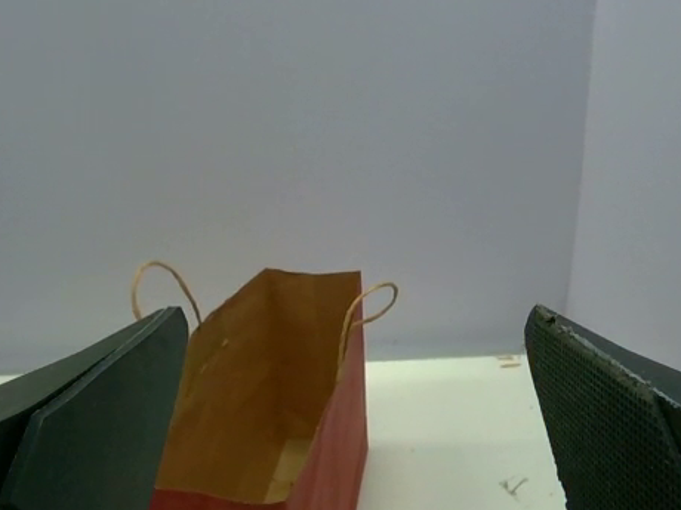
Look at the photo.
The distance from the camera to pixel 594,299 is 81.3 cm.
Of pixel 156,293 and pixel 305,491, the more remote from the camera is pixel 156,293.
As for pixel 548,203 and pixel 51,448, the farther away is pixel 548,203.
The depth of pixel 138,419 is 11.8 cm.
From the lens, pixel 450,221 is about 86.6 cm away.
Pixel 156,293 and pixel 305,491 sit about 60.6 cm from each other.
